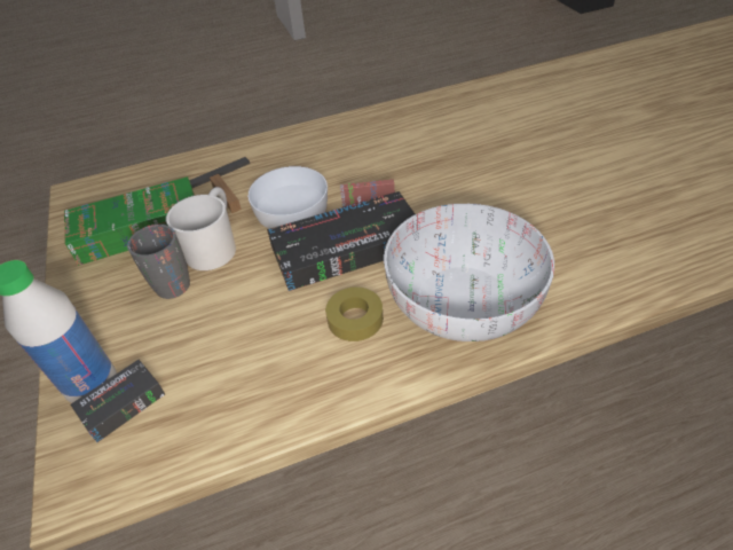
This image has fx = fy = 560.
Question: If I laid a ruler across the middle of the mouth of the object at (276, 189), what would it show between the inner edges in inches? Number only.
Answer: 4

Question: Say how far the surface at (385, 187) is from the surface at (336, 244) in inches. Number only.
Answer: 5

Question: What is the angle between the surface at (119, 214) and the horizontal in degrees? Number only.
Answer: 0

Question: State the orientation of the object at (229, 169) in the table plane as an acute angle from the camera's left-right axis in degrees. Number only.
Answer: 35

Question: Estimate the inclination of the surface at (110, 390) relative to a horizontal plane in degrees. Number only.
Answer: 0

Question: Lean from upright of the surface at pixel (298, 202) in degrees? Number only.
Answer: 90

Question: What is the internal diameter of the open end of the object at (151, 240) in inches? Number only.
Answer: 2

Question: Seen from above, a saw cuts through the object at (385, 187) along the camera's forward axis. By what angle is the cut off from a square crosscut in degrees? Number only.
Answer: 5

